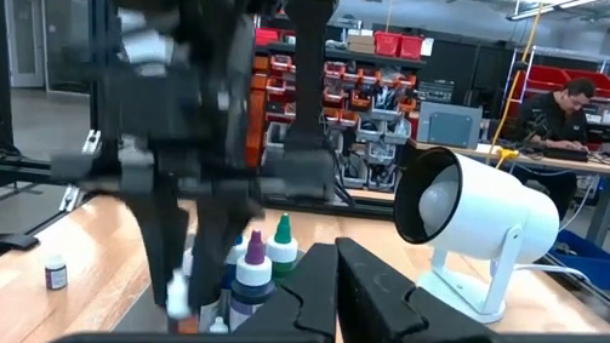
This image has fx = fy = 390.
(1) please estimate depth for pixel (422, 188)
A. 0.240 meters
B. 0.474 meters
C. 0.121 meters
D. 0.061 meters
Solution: B
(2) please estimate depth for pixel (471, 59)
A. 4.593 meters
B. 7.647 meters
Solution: A
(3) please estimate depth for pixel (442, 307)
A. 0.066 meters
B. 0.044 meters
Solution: A
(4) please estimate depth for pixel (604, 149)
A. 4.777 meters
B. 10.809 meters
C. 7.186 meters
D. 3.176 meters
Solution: D
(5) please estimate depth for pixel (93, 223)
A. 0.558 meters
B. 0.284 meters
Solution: A
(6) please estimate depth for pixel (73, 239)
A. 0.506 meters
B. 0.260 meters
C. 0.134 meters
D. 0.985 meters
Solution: A
